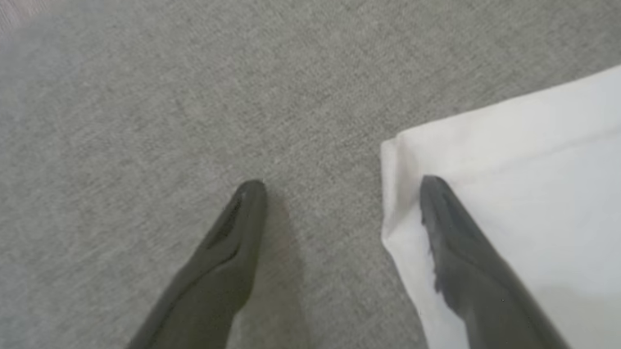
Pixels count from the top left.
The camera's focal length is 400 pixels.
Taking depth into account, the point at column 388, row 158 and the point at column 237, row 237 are 4.2 cm apart.
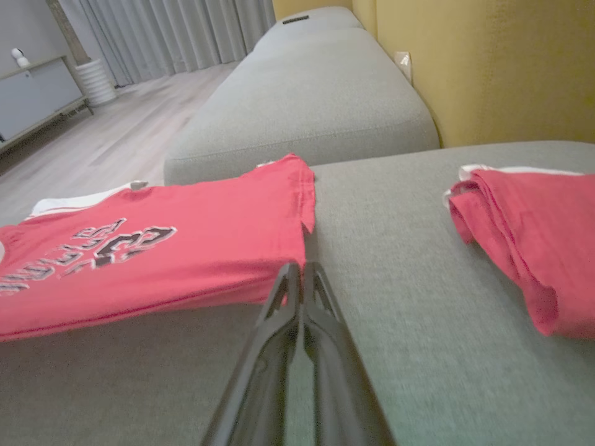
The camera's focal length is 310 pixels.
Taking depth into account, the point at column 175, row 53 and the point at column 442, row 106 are 373.2 cm apart.
